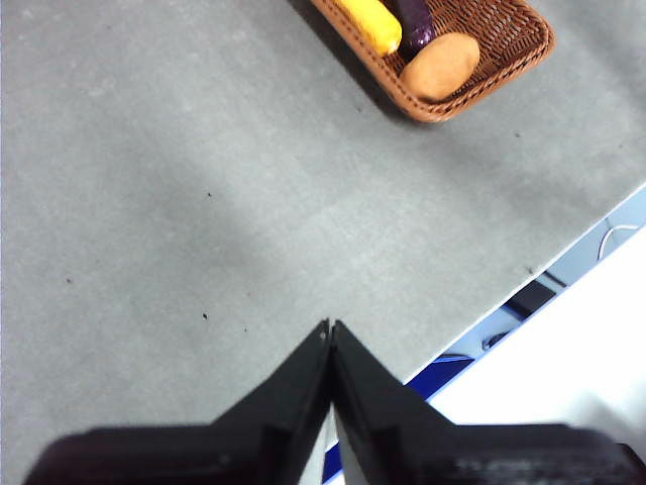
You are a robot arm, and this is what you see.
Is the camera more than 600 mm away from the spot at pixel <57, 354>? -> no
Is the camera more than 380 mm away from the yellow corn seen at <370, 24>? -> yes
Is the camera more than 1100 mm away from the potato seen at <439, 68>? -> no
Is the camera more than 300 mm away from the spot at pixel <365, 24>? -> yes
Is the camera more than 700 mm away from the spot at pixel <165, 273>? -> no
Is the camera more than 1000 mm away from the spot at pixel <43, 97>? -> no
